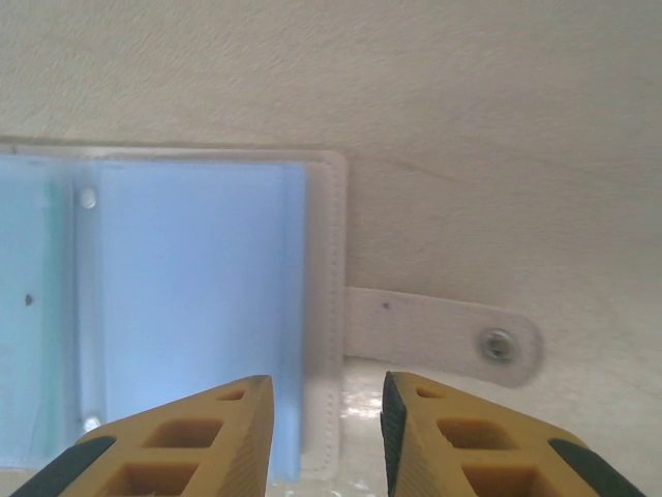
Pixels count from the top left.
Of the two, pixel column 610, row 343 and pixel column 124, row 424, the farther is pixel column 610, row 343.
